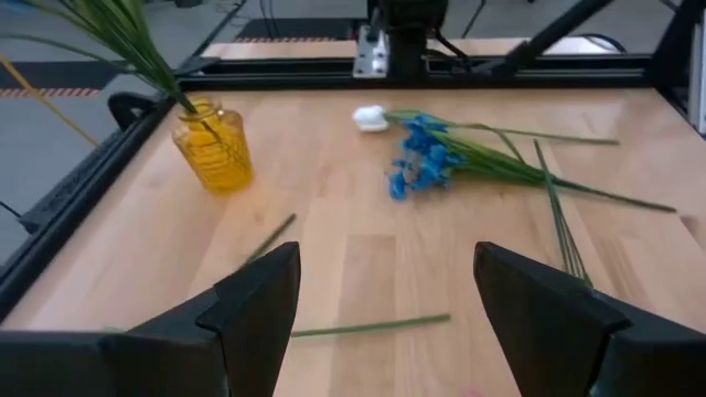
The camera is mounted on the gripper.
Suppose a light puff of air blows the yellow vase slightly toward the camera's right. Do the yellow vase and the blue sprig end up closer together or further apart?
closer together
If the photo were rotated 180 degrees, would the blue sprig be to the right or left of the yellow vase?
left
